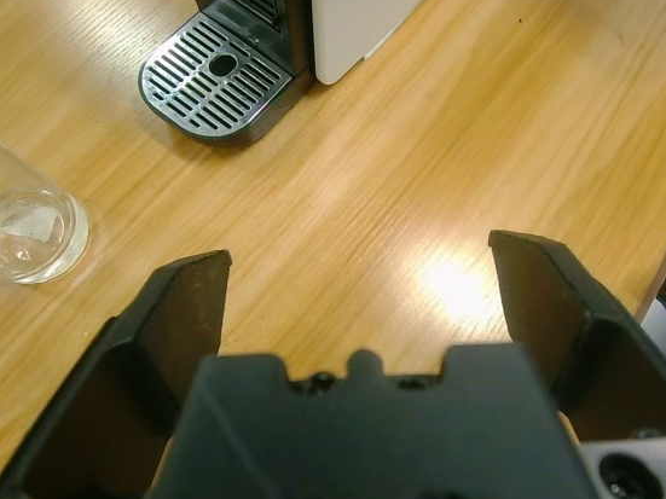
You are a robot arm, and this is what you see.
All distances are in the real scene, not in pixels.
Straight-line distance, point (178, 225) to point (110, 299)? As the crow flies, point (178, 225) to point (110, 299) is 6.1 centimeters.
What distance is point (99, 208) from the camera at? The range from the camera to point (99, 208) is 24.7 centimeters.
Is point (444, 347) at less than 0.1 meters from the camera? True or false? false
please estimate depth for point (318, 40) From the viewpoint of this photo, point (318, 40) is 23.3 centimeters away.
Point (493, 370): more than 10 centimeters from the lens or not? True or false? false
